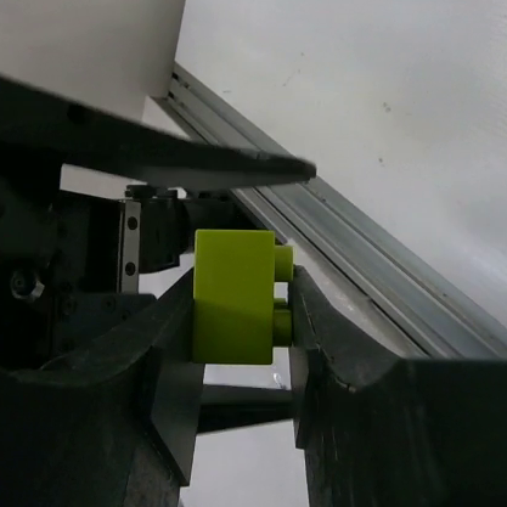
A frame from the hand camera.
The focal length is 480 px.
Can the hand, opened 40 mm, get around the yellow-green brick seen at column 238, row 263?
Yes.
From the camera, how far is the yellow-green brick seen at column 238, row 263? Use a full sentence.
The yellow-green brick seen at column 238, row 263 appears at a camera distance of 116 mm.
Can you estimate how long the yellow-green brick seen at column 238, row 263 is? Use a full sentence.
The longest side of the yellow-green brick seen at column 238, row 263 is approximately 31 mm.
